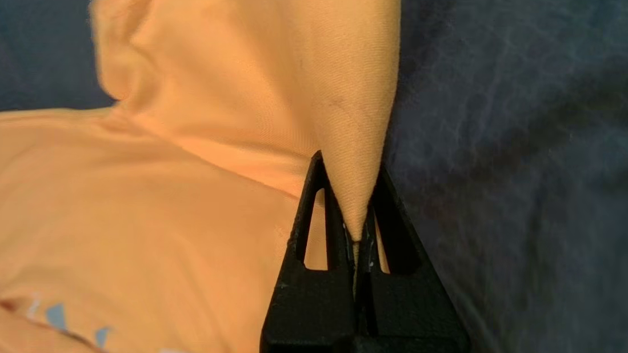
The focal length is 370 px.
For the spot at pixel 61,1 and the spot at pixel 619,164, whose distance to the camera is larger? -> The spot at pixel 61,1.
What distance is the spot at pixel 498,96 from the camera at? -> About 145mm from the camera.
Quick one: depth of the spot at pixel 564,80? -> Maybe 135mm.
depth of the spot at pixel 499,274 -> It's roughly 154mm from the lens.
the depth at the spot at pixel 612,145? -> Roughly 130mm from the viewpoint.
Could you estimate how far the spot at pixel 559,224 is from the camera? -> Approximately 141mm.
Could you work out the distance between the spot at pixel 61,1 and the spot at pixel 559,224? -> About 331mm apart.
I need the actual distance from the spot at pixel 612,145 to the spot at pixel 498,96, not the on-screen one. -> About 42mm, straight-line.
